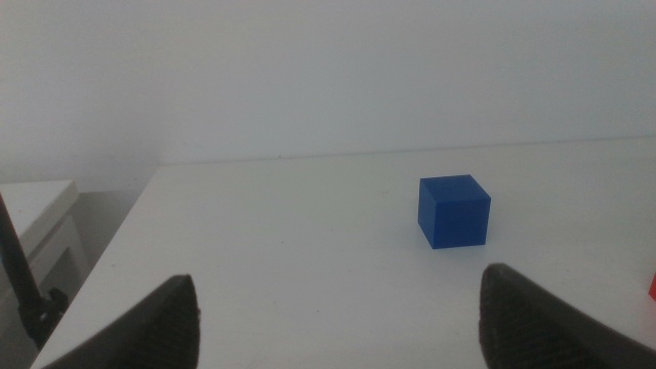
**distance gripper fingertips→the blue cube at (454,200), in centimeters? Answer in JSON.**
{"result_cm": 32.2}

